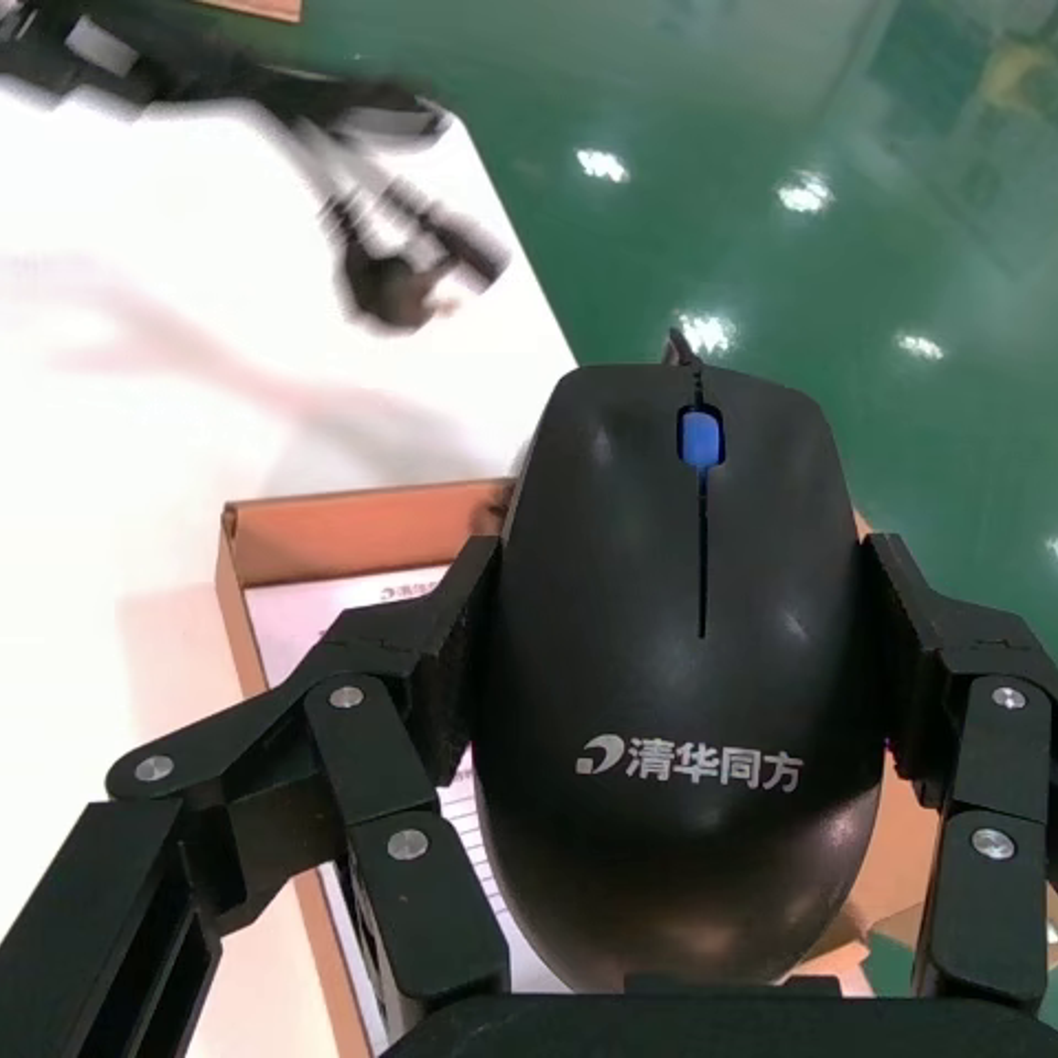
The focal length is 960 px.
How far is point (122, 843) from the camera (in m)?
0.090
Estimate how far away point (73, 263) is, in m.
0.501
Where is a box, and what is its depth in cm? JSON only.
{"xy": [349, 549], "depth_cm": 40.6}
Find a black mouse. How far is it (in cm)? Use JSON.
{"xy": [682, 721], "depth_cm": 12.4}
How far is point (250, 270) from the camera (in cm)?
55.6
